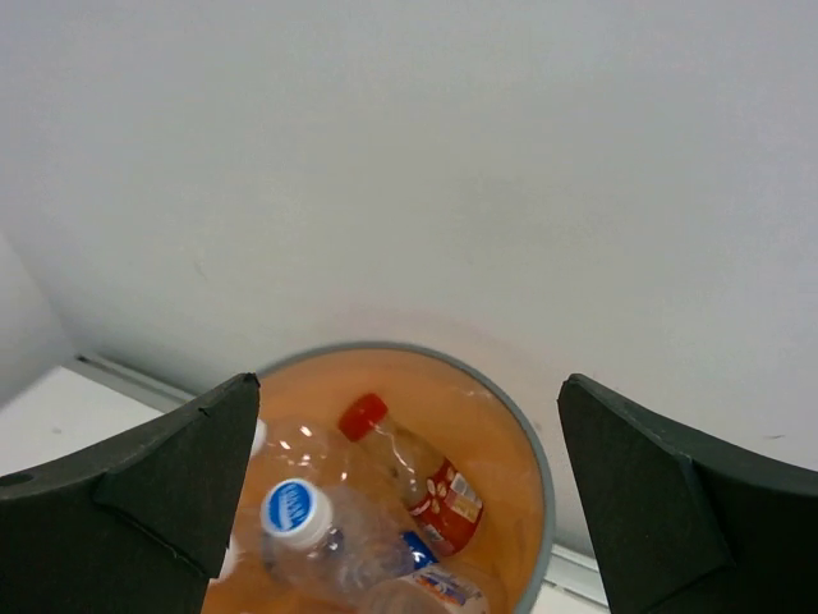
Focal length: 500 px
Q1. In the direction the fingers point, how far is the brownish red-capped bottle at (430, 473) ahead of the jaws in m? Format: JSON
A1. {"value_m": 0.09}

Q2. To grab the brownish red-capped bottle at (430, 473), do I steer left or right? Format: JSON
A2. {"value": "right"}

